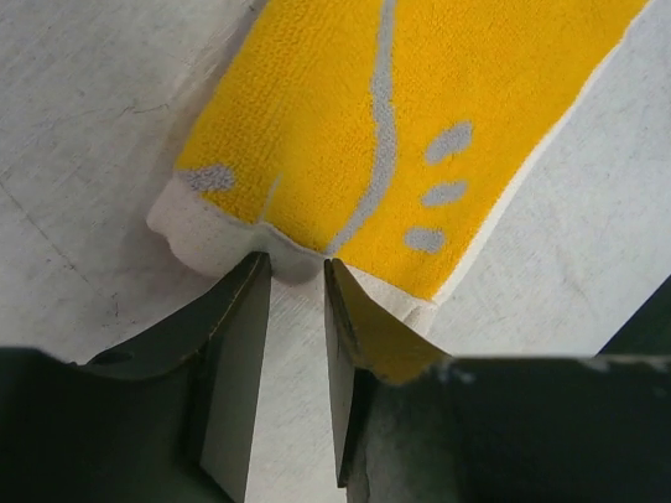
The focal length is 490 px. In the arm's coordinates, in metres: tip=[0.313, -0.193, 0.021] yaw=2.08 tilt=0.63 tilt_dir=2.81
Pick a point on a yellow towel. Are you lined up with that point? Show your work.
Yellow towel: pixel (425, 41)
Going straight down, the gripper lands at: (286, 258)
Error right in the picture ≈ 0.046 m
Error up in the picture ≈ 0.062 m
Picture right, in the arm's axes = (cos(yaw), sin(yaw)) = (cos(2.08), sin(2.08)) = (-0.487, 0.873)
Picture up, in the arm's axes = (-sin(yaw), cos(yaw)) = (-0.873, -0.487)
Move = error right * picture right + error up * picture up = 0.046 * (-0.487, 0.873) + 0.062 * (-0.873, -0.487) = (-0.077, 0.010) m
New position = tip + move = (0.313, -0.193) + (-0.077, 0.010) = (0.236, -0.183) m
Length of the move = sqrt((-0.077)^2 + 0.010^2) = 0.078 m
Lined up (within 0.02 m)? 0.078 >= 0.02, so no
